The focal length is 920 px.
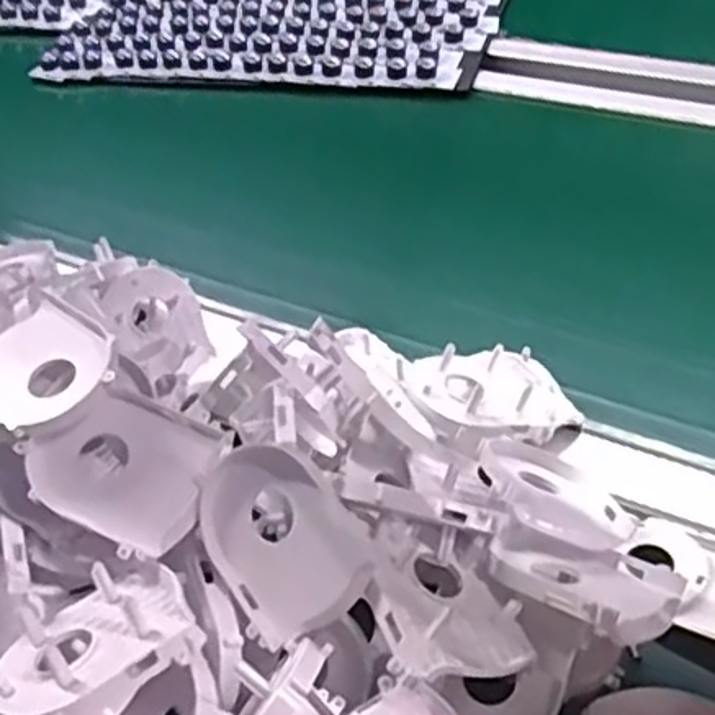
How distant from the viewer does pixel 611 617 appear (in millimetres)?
371

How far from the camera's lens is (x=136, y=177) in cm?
103.8

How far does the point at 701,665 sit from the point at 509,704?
96 millimetres

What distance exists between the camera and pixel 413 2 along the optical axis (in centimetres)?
98.6

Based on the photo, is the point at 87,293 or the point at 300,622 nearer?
the point at 300,622

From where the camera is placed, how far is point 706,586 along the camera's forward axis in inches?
17.74

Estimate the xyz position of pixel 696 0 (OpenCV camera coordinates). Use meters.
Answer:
(0.447, -0.471, 1.228)

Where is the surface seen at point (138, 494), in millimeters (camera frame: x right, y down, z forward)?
(-99, 62, 413)

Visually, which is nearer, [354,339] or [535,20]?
[354,339]

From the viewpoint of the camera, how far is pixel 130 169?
103.3 cm

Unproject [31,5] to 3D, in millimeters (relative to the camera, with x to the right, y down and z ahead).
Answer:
(-375, -405, 1055)

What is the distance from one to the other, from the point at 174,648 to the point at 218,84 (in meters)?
0.684

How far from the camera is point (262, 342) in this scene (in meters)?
0.465

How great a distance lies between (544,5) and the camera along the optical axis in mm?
1266

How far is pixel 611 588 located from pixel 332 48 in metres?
0.664

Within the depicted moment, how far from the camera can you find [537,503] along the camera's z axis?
0.457 metres

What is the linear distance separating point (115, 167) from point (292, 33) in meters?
0.259

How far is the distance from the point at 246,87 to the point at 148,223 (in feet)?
0.840

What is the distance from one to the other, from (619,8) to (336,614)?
108.0 centimetres

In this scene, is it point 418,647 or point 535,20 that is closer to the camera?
point 418,647

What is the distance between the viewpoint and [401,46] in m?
0.905

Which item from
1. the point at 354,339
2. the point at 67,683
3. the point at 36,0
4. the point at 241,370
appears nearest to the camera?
the point at 67,683

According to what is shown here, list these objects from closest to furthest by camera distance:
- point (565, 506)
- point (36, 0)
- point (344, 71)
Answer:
point (565, 506) < point (344, 71) < point (36, 0)
